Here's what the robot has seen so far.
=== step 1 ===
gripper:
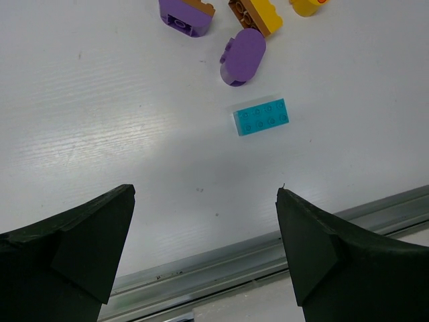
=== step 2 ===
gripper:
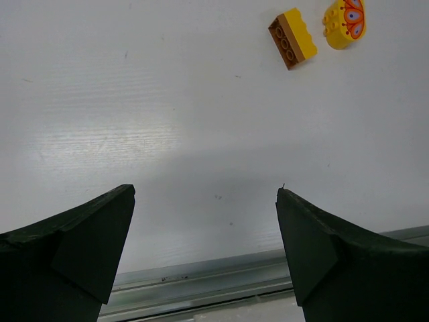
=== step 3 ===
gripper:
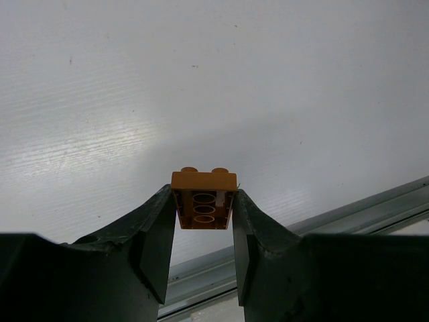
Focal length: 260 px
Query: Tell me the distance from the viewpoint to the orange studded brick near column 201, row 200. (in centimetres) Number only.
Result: 14.3
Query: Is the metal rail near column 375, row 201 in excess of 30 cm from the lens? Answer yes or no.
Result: Yes.
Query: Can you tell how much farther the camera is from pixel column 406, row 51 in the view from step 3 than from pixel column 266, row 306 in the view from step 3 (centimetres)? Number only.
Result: 34.1
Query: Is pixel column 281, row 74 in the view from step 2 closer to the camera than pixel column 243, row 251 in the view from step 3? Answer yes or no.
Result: No.
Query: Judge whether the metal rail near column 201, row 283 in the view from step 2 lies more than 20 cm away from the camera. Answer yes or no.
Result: Yes.
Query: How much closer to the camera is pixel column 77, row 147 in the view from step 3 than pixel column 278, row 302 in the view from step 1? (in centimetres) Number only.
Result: 6.3
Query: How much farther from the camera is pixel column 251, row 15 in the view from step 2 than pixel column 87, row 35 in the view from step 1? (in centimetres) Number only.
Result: 4.8
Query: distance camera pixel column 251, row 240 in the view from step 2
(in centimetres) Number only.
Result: 35.7
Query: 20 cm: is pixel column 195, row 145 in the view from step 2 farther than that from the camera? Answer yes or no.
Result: Yes.
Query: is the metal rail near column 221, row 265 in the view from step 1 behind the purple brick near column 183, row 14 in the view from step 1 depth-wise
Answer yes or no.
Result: Yes.
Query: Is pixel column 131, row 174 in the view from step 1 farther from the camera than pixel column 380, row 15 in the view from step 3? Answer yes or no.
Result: No.
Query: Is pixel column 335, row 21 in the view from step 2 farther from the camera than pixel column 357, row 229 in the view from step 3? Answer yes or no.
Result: No.
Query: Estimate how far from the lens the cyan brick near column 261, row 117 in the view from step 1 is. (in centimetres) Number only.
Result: 32.5
